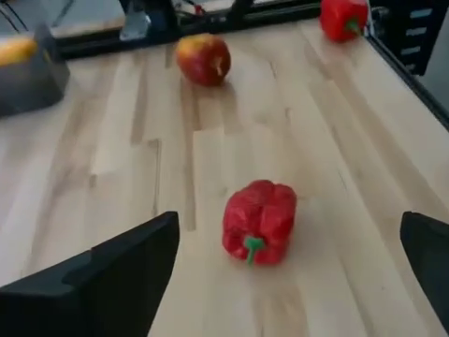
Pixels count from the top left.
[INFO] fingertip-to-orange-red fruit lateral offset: 4.0 in to the left
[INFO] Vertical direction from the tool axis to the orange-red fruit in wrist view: Up
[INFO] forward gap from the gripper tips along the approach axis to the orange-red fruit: 14.6 in
